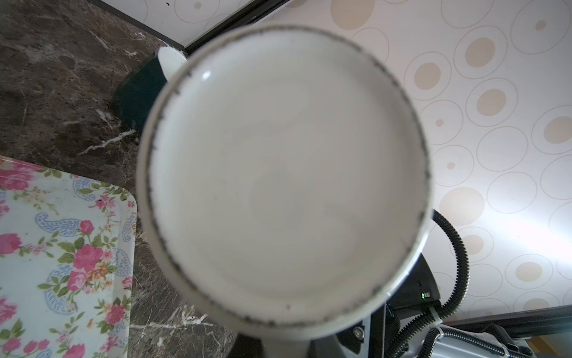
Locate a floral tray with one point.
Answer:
(62, 248)

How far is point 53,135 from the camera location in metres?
0.220

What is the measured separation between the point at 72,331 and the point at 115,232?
0.304 ft

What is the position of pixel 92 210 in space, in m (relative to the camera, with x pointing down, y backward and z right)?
(0.033, -0.229, -0.219)

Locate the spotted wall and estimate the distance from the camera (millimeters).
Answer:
(495,124), 487 millimeters

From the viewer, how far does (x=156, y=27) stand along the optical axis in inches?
18.26

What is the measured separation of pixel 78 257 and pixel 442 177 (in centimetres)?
72.4

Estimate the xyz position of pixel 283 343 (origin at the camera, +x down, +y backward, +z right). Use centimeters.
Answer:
(4.7, -6.1, 0.0)

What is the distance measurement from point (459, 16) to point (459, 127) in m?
0.234

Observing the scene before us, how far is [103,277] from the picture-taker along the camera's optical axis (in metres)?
0.218

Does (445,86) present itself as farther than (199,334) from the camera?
Yes

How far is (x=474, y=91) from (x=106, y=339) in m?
0.784

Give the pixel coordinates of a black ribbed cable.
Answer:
(461, 248)

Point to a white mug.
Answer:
(287, 180)

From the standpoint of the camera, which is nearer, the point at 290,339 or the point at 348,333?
the point at 290,339

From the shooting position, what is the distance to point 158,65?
24.9 cm

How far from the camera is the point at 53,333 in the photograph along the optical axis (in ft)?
0.570

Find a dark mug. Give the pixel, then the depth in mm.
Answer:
(136, 92), 268 mm

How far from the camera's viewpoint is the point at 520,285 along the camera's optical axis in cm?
55.6

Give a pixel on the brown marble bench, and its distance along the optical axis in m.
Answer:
[56,86], 0.236 m

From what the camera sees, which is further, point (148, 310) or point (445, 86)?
point (445, 86)

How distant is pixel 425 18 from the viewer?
0.472 m

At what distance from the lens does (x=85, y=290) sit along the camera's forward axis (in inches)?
7.94
